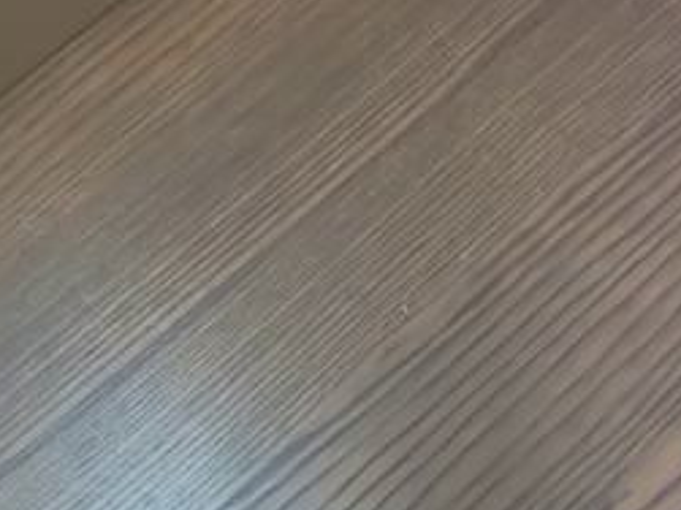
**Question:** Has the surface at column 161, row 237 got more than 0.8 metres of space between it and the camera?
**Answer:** no

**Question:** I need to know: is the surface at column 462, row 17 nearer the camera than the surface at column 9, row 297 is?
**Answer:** no

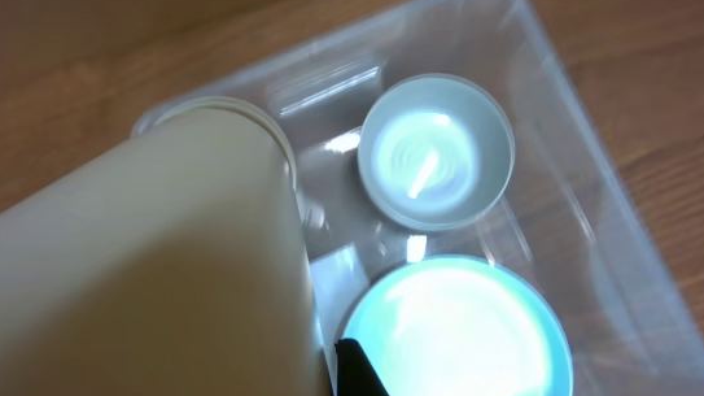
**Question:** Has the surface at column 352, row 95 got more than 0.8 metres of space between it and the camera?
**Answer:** no

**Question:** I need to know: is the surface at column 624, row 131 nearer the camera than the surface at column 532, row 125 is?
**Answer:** no

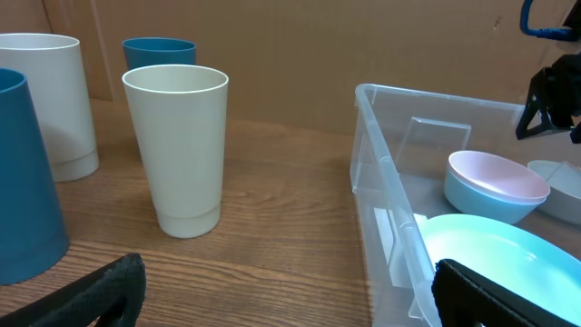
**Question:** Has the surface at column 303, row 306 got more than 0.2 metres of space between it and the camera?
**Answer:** yes

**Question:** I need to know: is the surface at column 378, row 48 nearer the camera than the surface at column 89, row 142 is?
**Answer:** no

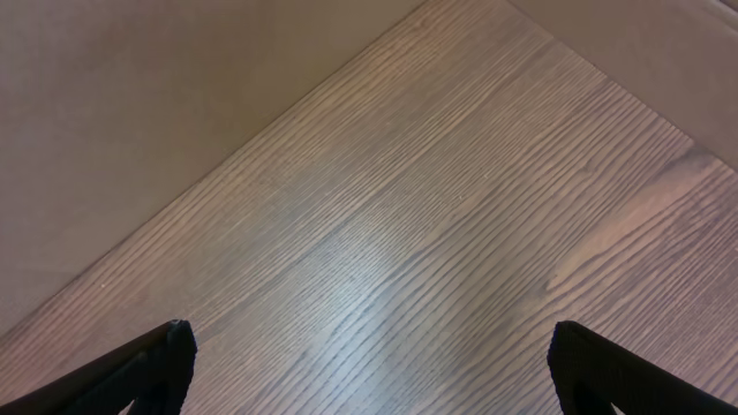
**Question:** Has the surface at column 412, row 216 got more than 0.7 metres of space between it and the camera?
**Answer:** no

